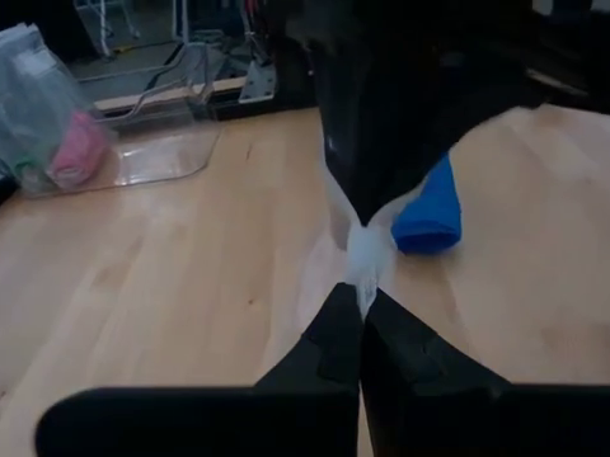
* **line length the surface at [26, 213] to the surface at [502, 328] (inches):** 19.5
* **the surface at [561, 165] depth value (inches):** 14.9
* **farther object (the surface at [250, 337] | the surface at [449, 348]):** surface at [250, 337]
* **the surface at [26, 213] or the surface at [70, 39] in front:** surface at [26, 213]
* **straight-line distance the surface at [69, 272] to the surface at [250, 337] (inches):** 7.8
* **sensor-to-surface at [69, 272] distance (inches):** 14.7
